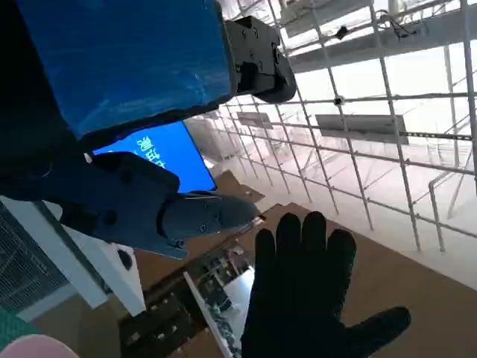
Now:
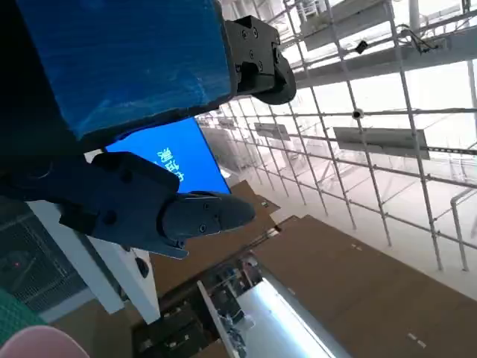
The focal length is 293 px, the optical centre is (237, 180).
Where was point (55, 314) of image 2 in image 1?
[35, 312]
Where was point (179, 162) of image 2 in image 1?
[160, 151]
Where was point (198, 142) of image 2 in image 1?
[179, 129]
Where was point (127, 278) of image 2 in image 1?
[109, 271]
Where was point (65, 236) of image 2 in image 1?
[41, 230]
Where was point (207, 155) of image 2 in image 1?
[189, 143]
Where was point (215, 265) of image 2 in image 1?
[201, 256]
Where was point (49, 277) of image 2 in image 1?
[27, 275]
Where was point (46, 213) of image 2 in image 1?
[19, 207]
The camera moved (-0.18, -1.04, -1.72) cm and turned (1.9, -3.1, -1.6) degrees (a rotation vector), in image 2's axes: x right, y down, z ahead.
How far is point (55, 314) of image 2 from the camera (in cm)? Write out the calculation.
Same point in image 1: (35, 312)
Lens distortion: small
Corrected for the turn = (35, 312) rotated by (-1.9, 3.1, 1.6) degrees = (51, 314)
Disparity in x = 51 - 55 = -4 px, too small to triangulate
Depth by eye ≈ 113.2 cm
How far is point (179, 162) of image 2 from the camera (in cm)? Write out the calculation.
Same point in image 1: (160, 151)
Lens distortion: small
Corrected for the turn = (160, 151) rotated by (-1.9, 3.1, 1.6) degrees = (178, 159)
Disparity in y = 159 - 162 = -3 px, too small to triangulate
Depth by eye ≈ 110.6 cm
